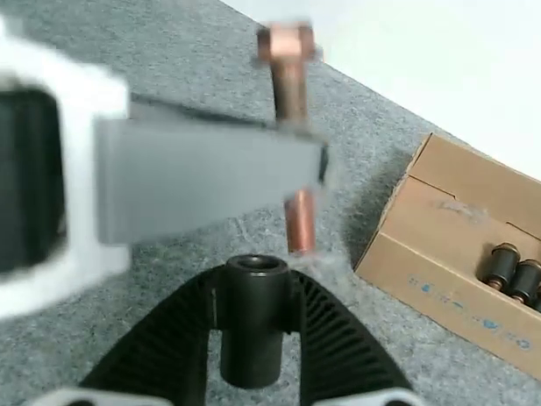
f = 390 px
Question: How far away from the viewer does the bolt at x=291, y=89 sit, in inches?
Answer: It's roughly 4.5 in from the lens.

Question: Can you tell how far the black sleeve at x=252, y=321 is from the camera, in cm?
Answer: I'd estimate 11.6 cm.

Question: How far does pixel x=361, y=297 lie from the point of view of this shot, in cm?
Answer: About 28.0 cm.

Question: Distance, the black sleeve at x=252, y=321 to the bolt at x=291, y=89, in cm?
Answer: About 6.8 cm apart.

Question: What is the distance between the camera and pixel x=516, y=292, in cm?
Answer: It's about 29.5 cm away.

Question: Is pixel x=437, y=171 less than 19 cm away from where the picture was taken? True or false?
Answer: False

